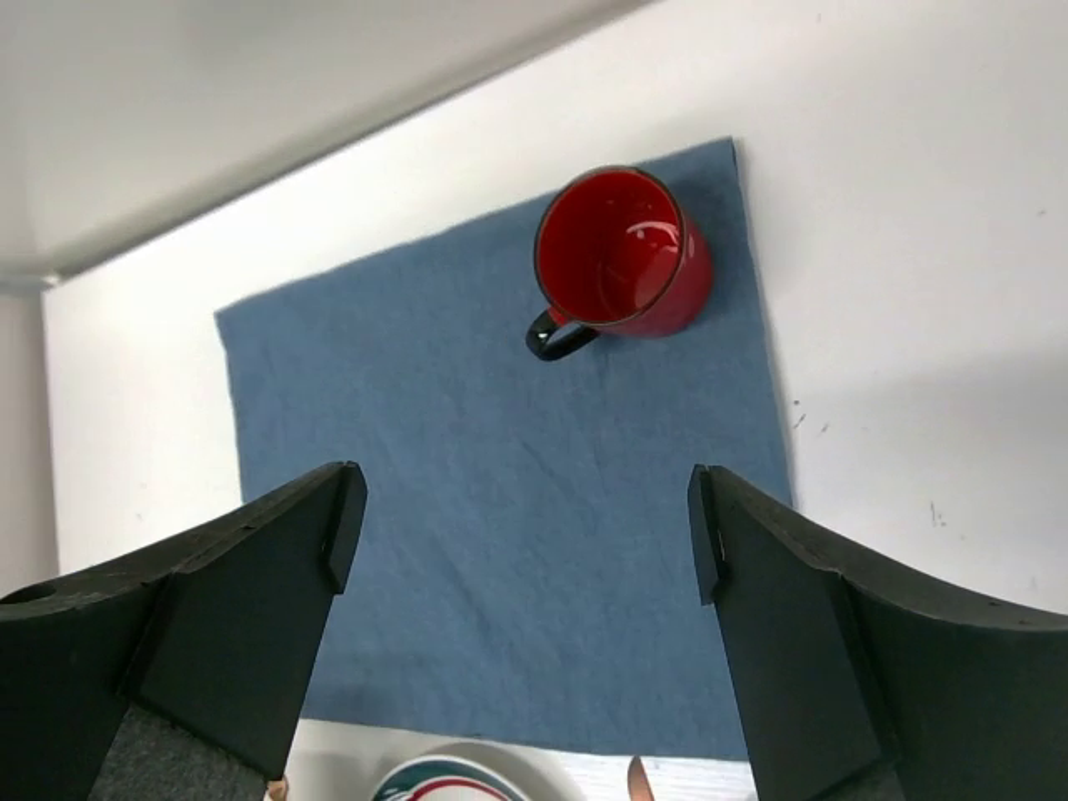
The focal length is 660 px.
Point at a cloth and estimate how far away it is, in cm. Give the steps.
Pixel: (521, 608)
Edges: (473, 221), (559, 748)
Size in the image = √((559 - 473)² + (748 - 221)²) = 534 px
True size ≈ 38.0 cm
Depth = focal length · true size / size in the image = 660 · 38.0 / 534 = 47.0 cm
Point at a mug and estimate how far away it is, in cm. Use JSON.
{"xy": [621, 259], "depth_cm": 43.8}
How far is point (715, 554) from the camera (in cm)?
13.5
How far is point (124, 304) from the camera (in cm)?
69.6
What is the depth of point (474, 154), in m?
0.502
